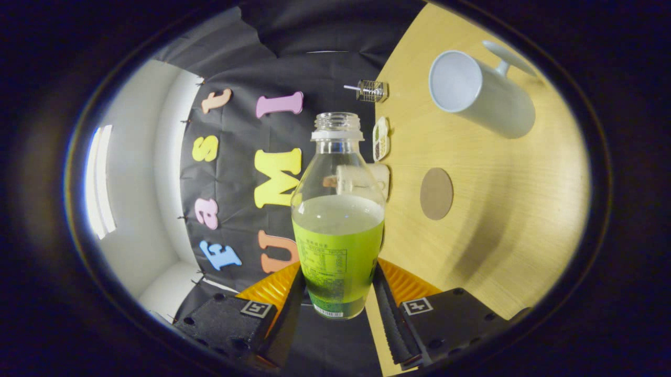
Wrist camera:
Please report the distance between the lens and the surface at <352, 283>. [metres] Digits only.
0.096
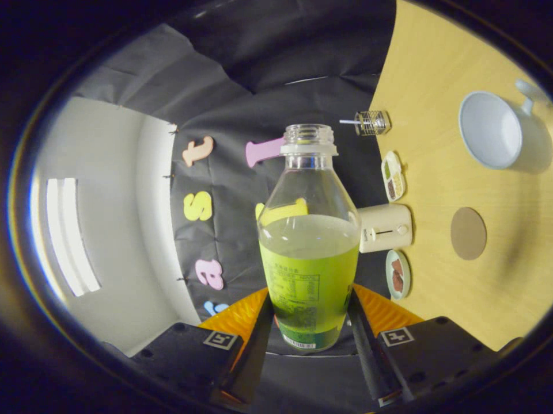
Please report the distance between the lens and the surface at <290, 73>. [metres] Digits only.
0.691
